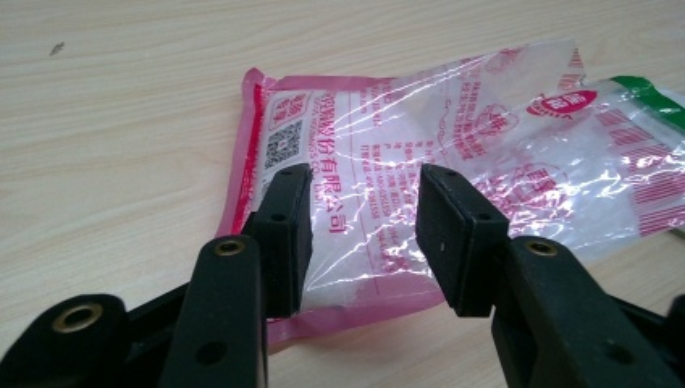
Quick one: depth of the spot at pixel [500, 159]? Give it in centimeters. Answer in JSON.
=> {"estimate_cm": 14.3}
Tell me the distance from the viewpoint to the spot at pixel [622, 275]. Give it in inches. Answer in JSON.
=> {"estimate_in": 7.0}
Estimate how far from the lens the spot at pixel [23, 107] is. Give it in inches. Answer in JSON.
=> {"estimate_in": 8.1}
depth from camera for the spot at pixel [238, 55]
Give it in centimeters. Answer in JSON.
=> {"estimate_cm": 25.3}
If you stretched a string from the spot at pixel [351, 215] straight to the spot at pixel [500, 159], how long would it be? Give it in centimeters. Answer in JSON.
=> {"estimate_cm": 6.5}
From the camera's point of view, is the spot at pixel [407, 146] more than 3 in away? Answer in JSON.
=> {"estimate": true}
